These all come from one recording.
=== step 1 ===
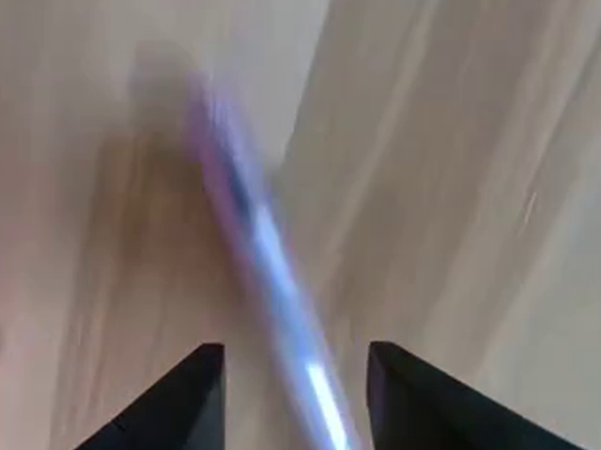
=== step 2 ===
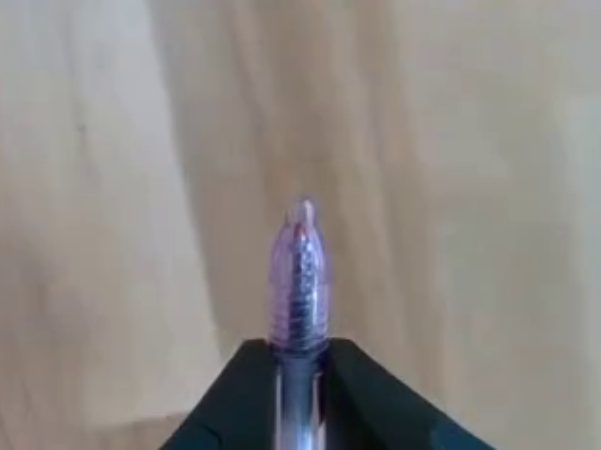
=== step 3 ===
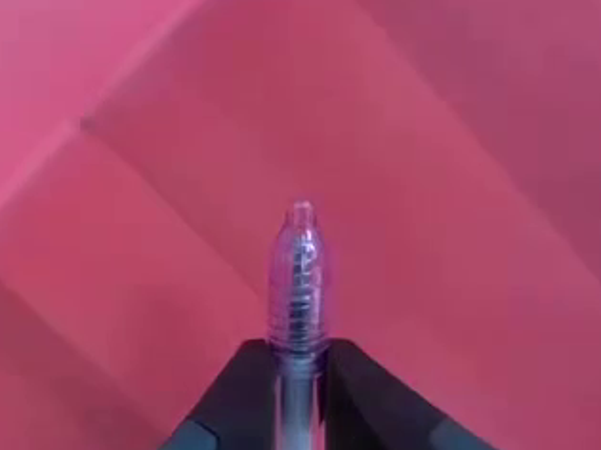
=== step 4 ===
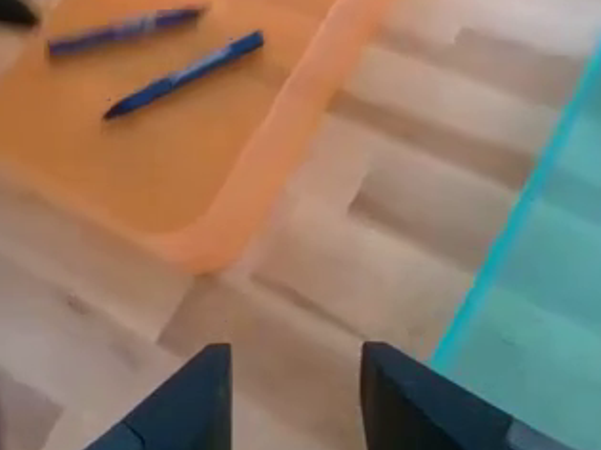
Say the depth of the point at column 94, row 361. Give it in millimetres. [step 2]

137

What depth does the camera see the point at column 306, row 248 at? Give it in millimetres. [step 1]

117

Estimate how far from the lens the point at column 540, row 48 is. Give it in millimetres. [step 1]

109

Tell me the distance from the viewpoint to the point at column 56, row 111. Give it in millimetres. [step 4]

318

